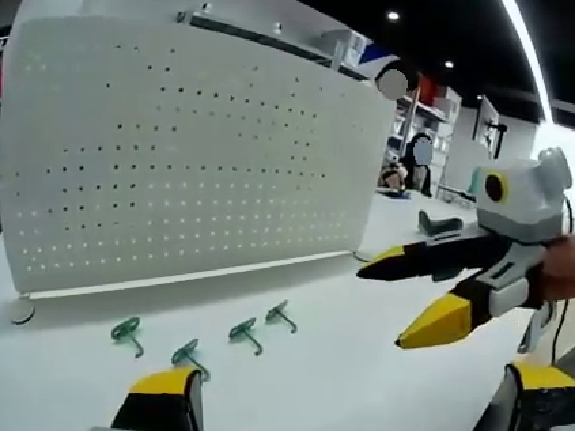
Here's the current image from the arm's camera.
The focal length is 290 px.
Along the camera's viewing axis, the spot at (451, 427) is 206 mm out.
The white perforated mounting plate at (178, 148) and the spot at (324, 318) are 317 mm apart.
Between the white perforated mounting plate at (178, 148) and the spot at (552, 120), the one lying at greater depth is the spot at (552, 120).
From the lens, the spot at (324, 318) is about 397 mm away.
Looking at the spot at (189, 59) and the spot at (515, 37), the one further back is the spot at (515, 37).
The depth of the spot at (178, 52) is 319 mm.
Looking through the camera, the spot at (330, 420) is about 226 mm away.
